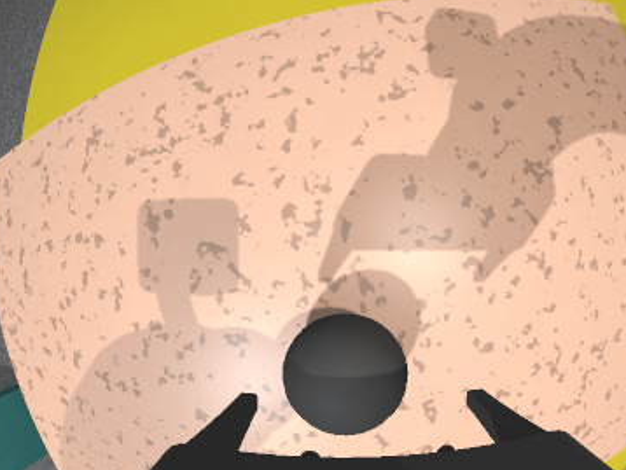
[request] what's the forward distance to the spot at (382, 82) from the fingertips along the tool axis
(in cm)
[reply] 8.1
[request] What's the along-axis gap between the gripper tips and the ball? (in cm)
[reply] 1.8
[request] Am I to the right of the spot at (382, 82), meaning I should slide left?
[reply] no
[request] Current distance from fingertips to the spot at (292, 51)? (in cm)
[reply] 21.5
[request] In the image from the wrist camera, what shift lines the gripper up on the ball? (in cm) Use signs: + is right and up.
[reply] -0.7, +0.5
[request] Wrist camera view: which way, up or down, to aim the gripper at the spot at (382, 82)?
[reply] up
